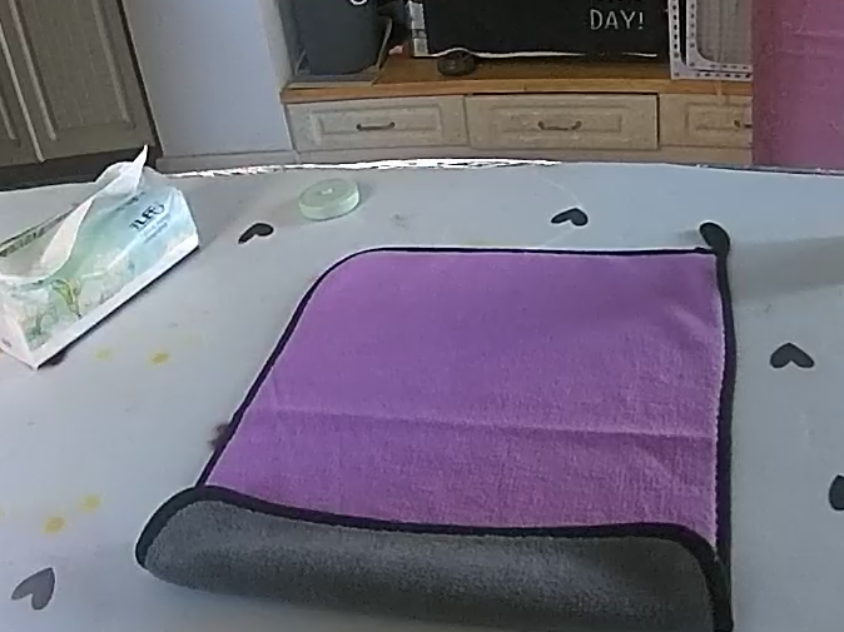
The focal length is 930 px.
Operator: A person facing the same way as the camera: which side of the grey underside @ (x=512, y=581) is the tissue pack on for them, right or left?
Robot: left
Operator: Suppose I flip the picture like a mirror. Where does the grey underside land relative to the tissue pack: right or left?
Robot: left
